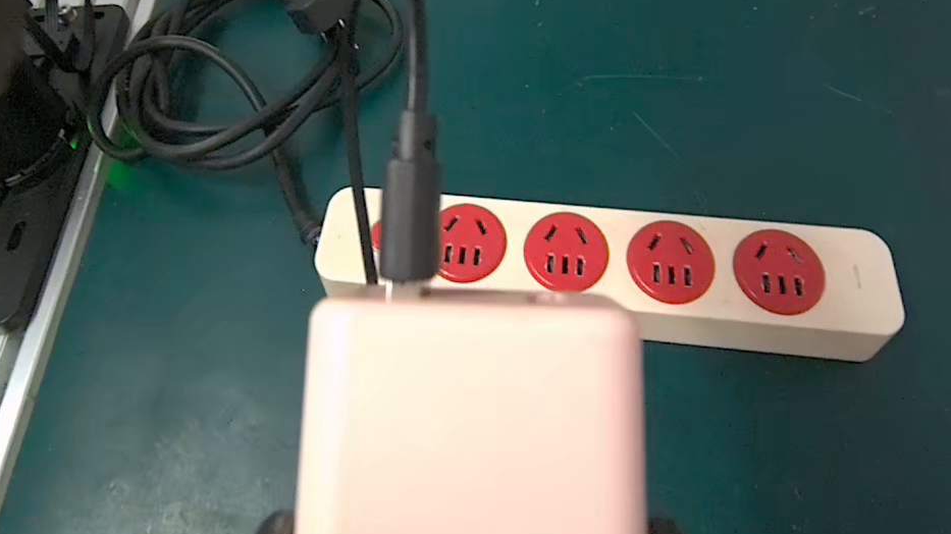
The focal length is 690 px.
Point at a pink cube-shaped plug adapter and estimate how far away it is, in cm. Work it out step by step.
Position in the image: (468, 485)
Opposite edges: (296, 516), (646, 524)
Size in pixels = sqrt((646 - 296)**2 + (524 - 516)**2) = 350 px
Actual size ~ 4.1 cm
Distance from the camera = focal length * actual size / size in pixels = 690 * 4.1 / 350 = 8.1 cm
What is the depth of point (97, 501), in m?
0.289
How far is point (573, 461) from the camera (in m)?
0.081
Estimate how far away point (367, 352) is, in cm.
8.5
